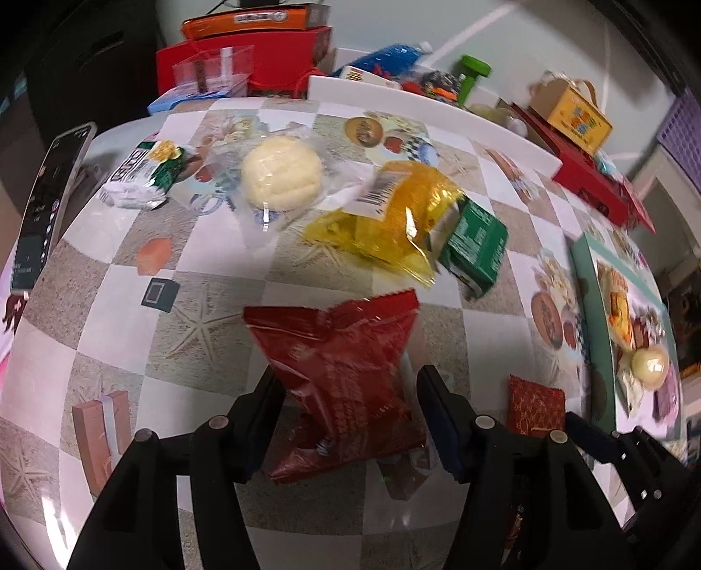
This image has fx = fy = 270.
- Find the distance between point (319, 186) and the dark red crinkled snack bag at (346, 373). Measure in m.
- Close to 0.133 metres.
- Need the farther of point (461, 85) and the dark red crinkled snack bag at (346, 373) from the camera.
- That would be point (461, 85).
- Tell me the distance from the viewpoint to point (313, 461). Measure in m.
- It's about 0.089 metres away.
